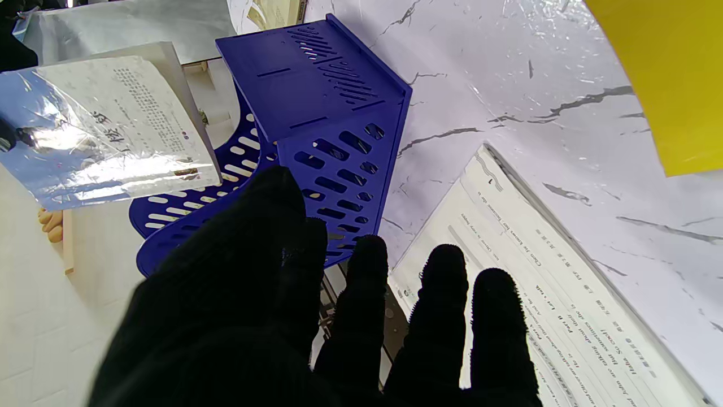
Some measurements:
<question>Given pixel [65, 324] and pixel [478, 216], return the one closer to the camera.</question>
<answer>pixel [478, 216]</answer>
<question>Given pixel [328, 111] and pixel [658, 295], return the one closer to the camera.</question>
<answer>pixel [658, 295]</answer>
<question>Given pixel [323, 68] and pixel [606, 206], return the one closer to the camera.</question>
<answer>pixel [606, 206]</answer>
